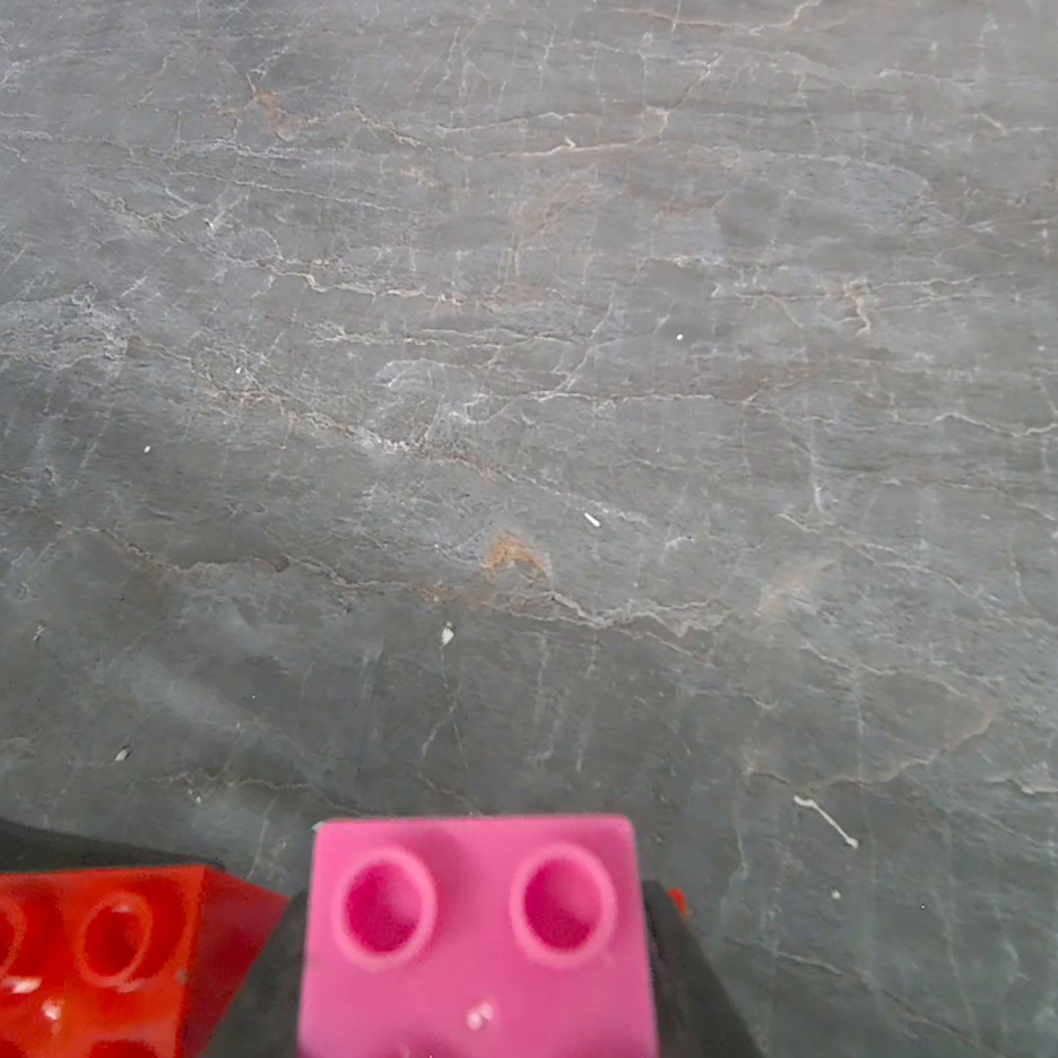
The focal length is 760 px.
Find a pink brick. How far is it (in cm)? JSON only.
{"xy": [475, 997], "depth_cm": 6.6}
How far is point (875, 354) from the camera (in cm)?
23.9
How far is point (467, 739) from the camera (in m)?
0.195
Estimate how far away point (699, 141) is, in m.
0.301
